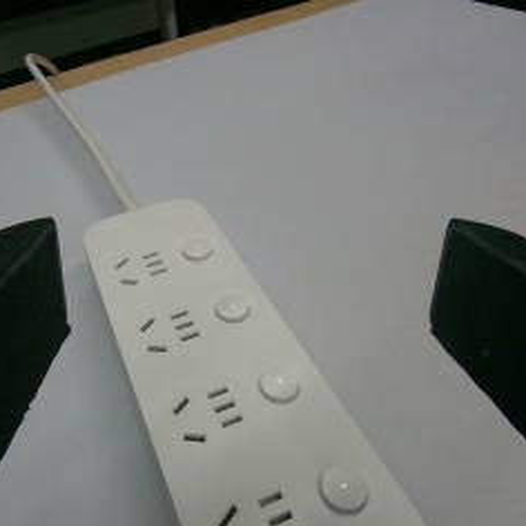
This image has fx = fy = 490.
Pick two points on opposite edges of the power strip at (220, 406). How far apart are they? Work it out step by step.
Actual size ≈ 6.7 cm
Endpoints: (157, 451), (301, 350)
Size in the image = sqrt((301 - 157)^2 + (451 - 350)^2) = 176 px
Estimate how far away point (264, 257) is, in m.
0.278
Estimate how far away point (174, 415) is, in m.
0.174
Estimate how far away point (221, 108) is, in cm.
42.2
